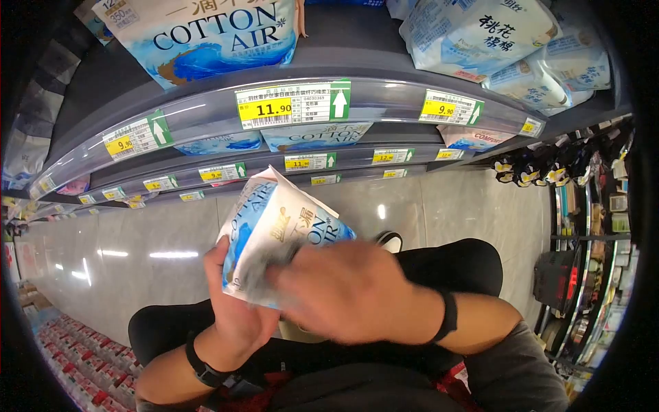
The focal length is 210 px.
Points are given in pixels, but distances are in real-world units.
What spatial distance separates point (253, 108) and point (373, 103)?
106mm

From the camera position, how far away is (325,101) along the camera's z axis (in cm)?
16.2

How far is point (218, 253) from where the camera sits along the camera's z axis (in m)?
0.183

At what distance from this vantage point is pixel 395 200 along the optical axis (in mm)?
791

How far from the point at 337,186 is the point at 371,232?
8.37 inches

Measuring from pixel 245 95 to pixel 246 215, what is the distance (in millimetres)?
103

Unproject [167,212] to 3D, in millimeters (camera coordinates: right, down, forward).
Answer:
(-611, 60, 655)

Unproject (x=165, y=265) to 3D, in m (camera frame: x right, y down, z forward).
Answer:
(-0.656, 0.283, 0.657)

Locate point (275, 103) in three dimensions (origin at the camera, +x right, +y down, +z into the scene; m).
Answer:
(-0.039, -0.076, 0.156)

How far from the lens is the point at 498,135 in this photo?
30.4 cm

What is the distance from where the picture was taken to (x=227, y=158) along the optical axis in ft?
1.150

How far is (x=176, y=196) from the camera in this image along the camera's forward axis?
65.0 cm

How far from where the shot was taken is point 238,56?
11.1 centimetres

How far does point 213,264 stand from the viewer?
176mm

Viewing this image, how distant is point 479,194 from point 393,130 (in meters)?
0.832

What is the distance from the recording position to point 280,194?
0.173m
